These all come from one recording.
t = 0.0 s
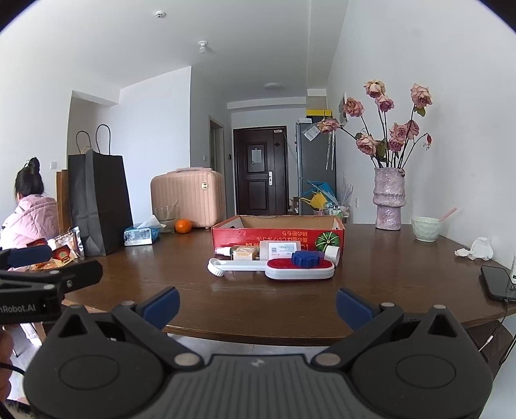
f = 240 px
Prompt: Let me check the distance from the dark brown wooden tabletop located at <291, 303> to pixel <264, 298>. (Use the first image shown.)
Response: 0.05m

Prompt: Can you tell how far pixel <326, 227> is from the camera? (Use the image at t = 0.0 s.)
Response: Estimated at 0.75m.

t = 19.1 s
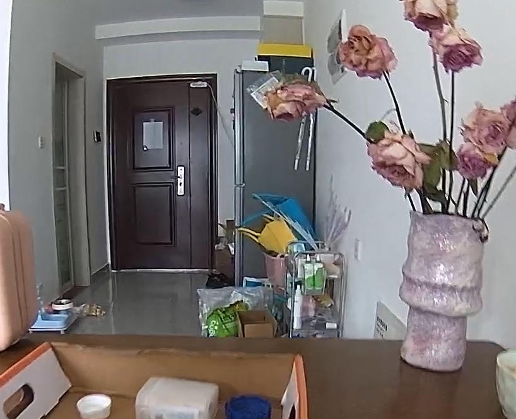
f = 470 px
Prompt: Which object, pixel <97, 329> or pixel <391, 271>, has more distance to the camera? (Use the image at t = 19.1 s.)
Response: I'd go with pixel <97, 329>.

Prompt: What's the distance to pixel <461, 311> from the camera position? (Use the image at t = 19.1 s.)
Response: Its depth is about 0.65m.

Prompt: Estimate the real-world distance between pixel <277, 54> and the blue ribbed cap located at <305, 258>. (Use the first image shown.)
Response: I get 3.21m.

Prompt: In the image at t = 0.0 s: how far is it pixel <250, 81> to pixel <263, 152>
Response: Around 1.74m, point to point.

